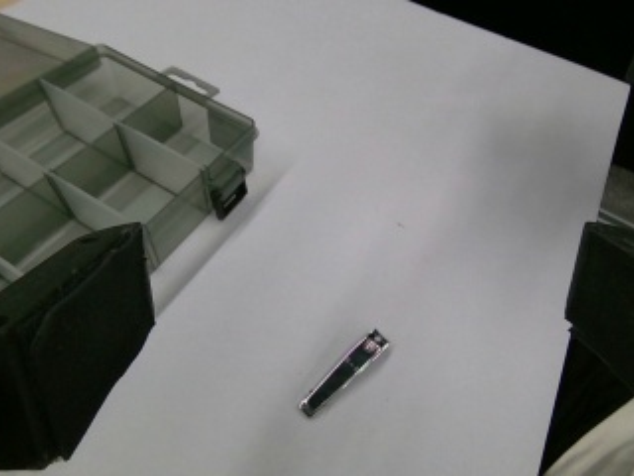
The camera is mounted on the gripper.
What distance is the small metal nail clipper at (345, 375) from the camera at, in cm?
21.7 cm or so.

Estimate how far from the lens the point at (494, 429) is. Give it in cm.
About 21.7 cm.

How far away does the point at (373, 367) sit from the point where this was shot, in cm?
Roughly 23.0 cm.

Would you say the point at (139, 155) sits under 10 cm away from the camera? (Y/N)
N

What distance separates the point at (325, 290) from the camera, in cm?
It's about 25.3 cm away.

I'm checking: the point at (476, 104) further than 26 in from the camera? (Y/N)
N

